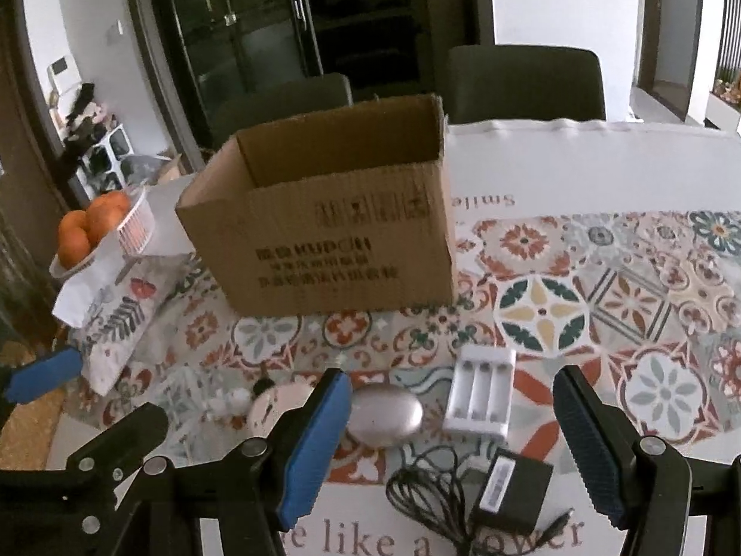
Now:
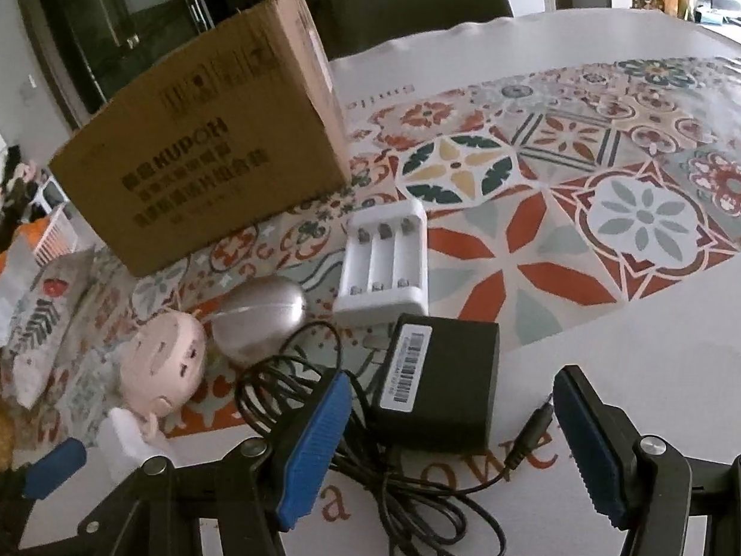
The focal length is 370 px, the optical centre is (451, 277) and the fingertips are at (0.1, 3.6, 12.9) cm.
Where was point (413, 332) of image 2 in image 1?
[504, 463]
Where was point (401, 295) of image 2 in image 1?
[494, 428]
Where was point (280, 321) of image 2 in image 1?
[402, 422]
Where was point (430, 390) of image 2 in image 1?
[509, 501]
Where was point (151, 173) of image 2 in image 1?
[287, 255]
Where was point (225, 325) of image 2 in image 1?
[358, 416]
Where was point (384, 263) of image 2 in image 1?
[481, 394]
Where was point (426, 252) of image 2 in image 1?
[512, 392]
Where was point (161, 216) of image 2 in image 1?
[286, 285]
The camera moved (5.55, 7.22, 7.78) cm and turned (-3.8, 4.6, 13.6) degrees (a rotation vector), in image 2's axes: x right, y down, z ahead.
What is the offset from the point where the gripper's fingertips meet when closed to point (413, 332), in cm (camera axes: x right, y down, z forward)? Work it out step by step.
Same point in image 1: (504, 463)
Lens distortion: too large to triangulate
Depth by eye ≈ 14.1 cm
Right of the camera = (x - centre x) × depth / focal length = (413 - 451) × 14.1 / 370 = -1.4 cm
Down from the camera = (y - centre y) × depth / focal length = (332 - 277) × 14.1 / 370 = 2.1 cm
Offset = (right, down, depth) - fingertips = (-1.4, 2.1, 14.1) - (0.1, 3.6, 12.9) = (-1.5, -1.5, 1.2) cm
If I closed now, would that point be between the fingertips? no
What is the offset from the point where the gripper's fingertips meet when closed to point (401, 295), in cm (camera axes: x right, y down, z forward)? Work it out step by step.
Same point in image 1: (494, 428)
Lens distortion: too large to triangulate
Depth by eye ≈ 17.0 cm
Right of the camera = (x - centre x) × depth / focal length = (401 - 451) × 17.0 / 370 = -2.3 cm
Down from the camera = (y - centre y) × depth / focal length = (295 - 277) × 17.0 / 370 = 0.8 cm
Offset = (right, down, depth) - fingertips = (-2.3, 0.8, 17.0) - (0.1, 3.6, 12.9) = (-2.4, -2.8, 4.1) cm
If I closed now, would that point be between the fingertips? no
